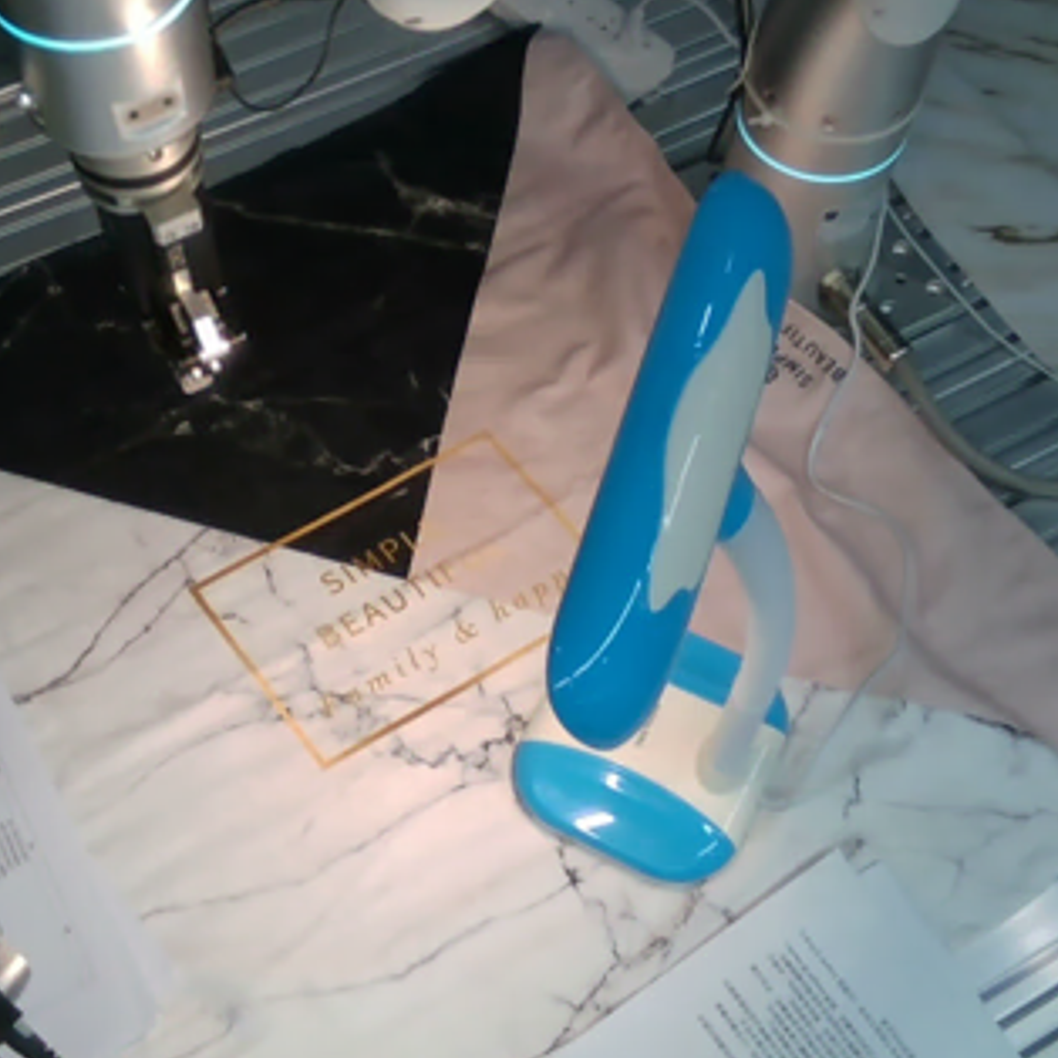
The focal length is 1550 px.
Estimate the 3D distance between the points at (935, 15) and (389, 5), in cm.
47.7
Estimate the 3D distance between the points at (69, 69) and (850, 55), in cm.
52.7
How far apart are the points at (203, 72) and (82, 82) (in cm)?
6.7
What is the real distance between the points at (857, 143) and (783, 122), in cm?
5.3
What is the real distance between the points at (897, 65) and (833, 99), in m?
0.046
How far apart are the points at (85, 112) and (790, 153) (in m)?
0.547
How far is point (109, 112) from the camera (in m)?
0.745
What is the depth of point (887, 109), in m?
1.055
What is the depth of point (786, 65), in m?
1.045
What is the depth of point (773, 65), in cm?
105.6
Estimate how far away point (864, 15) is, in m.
0.976
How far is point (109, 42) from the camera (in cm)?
71.1
